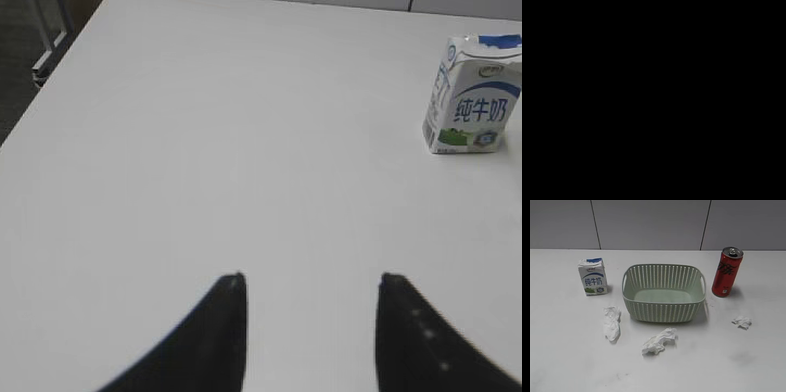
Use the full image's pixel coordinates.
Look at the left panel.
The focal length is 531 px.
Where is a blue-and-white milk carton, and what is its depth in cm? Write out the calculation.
Pixel: (475, 94)
Edge pixels: (455, 153), (495, 35)
Apparent size = √((495 - 455)² + (153 - 35)²) = 125 px
Physical size ≈ 11.5 cm
Depth = focal length · physical size / apparent size = 531 · 11.5 / 125 = 48.9 cm
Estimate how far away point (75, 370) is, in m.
0.35
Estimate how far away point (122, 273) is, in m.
0.41
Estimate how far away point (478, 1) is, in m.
0.69
